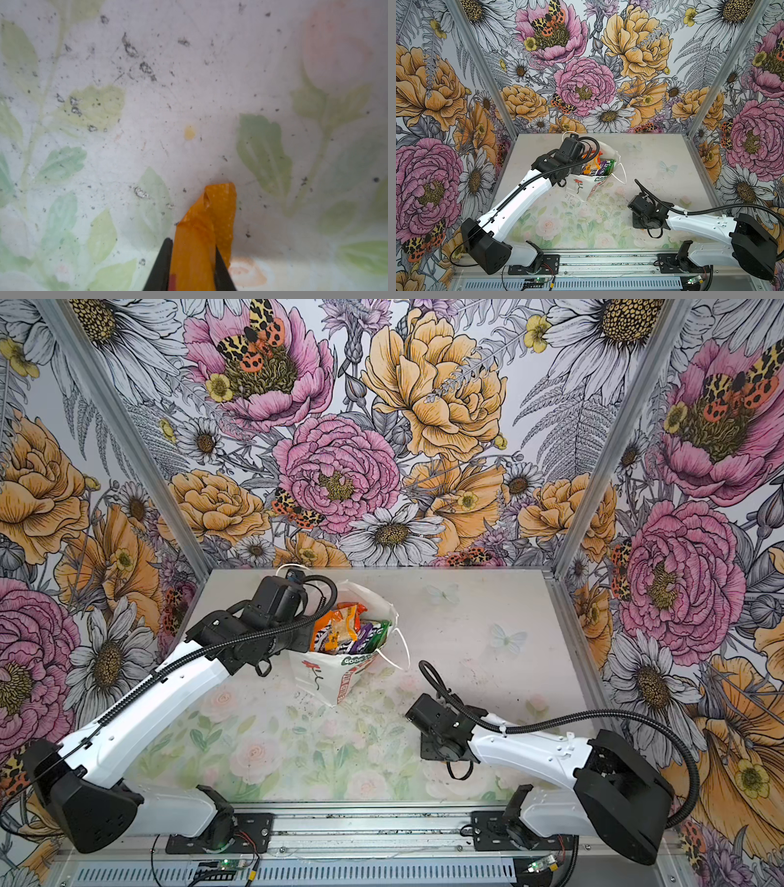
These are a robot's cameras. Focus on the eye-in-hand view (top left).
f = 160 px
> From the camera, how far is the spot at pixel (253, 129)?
roughly 9.9 cm
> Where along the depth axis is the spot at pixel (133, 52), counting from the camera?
roughly 10.1 cm
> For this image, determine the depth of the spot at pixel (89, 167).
roughly 11.2 cm
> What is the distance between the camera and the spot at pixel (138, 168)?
roughly 10.9 cm
